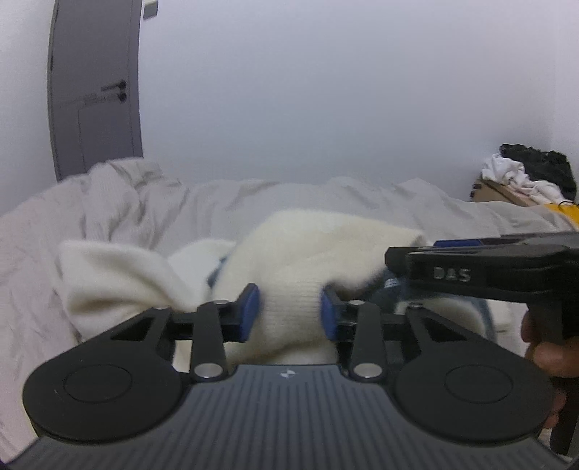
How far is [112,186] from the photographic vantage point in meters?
0.549

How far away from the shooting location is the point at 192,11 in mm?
866

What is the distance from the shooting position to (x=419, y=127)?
925 millimetres

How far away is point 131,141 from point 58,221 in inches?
37.63

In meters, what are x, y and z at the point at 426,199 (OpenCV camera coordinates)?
(0.313, -0.082, 0.564)

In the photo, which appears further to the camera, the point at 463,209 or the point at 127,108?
the point at 127,108

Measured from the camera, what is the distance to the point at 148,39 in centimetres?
95.7

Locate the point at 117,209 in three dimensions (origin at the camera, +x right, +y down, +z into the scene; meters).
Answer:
(-0.346, -0.053, 0.475)

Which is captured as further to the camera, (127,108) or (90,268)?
(127,108)

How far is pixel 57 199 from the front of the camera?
1.861 feet

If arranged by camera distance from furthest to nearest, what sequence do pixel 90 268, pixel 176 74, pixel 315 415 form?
pixel 176 74, pixel 90 268, pixel 315 415

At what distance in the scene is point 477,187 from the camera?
0.969 meters

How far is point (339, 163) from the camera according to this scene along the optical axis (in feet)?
3.500

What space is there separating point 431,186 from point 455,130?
486 mm

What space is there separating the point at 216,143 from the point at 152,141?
37.7 centimetres

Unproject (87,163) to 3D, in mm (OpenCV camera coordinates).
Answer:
(-1295, -463, 1366)

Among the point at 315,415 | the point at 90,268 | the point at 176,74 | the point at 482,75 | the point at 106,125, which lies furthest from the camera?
the point at 106,125

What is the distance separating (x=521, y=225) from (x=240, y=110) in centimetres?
106.9

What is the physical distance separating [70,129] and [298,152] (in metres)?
1.552

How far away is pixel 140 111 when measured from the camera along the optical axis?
1.142 m

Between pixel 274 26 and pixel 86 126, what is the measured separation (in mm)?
1268

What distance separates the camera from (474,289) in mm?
96
